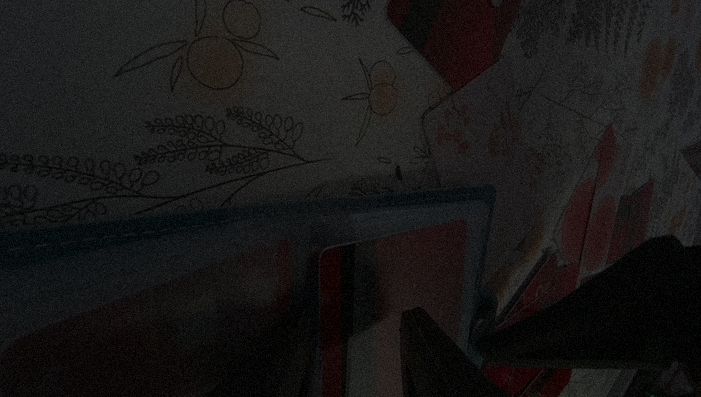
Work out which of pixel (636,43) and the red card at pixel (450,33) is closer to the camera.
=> the red card at pixel (450,33)
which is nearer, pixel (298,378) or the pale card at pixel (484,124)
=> pixel (298,378)
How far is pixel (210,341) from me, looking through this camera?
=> 8 cm
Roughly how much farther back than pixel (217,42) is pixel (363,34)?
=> 2 cm
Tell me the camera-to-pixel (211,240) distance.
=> 8 cm
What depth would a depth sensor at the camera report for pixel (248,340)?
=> 9 cm
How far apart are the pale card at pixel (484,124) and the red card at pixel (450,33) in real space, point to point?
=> 4 cm
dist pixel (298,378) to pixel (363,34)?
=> 9 cm
